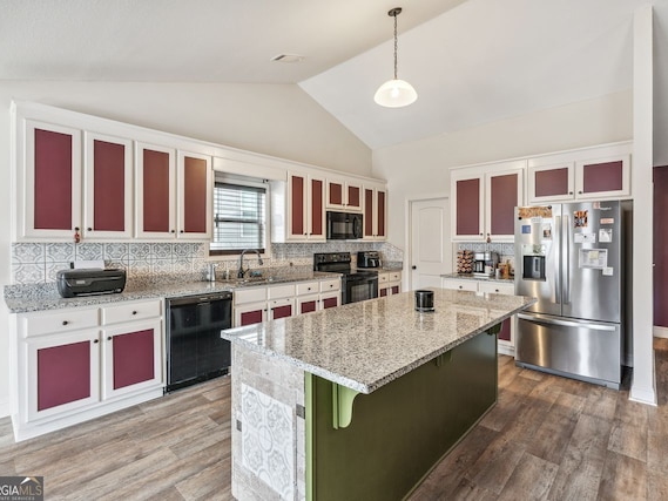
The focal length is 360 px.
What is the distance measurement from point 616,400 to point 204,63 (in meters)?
4.68

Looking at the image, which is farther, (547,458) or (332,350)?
(547,458)

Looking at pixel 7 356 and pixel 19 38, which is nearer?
pixel 19 38

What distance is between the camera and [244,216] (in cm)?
439

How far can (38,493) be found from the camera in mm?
1969

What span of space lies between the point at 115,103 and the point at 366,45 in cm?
247

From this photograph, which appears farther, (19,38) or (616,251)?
(616,251)

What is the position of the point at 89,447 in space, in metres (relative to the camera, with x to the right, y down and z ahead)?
(-1.60, 1.29, 2.40)

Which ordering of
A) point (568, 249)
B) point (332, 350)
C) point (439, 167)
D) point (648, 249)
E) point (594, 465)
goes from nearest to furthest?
point (332, 350)
point (594, 465)
point (648, 249)
point (568, 249)
point (439, 167)

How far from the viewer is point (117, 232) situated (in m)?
3.07

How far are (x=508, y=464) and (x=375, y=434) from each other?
105cm

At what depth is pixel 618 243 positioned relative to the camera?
3168 mm

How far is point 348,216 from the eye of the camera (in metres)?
5.21

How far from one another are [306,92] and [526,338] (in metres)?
4.18

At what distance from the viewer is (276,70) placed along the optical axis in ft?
13.1

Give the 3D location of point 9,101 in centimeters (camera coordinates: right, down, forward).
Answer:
(-247, -114, 282)

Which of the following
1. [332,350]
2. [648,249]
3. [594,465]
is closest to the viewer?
[332,350]

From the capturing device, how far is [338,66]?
4.37 m

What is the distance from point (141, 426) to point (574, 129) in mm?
5144

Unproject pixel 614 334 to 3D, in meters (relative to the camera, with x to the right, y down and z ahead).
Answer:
(2.56, 0.77, 3.18)

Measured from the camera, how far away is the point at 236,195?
14.1 ft

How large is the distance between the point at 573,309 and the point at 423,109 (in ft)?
10.0

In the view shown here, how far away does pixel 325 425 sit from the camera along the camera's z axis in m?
1.46
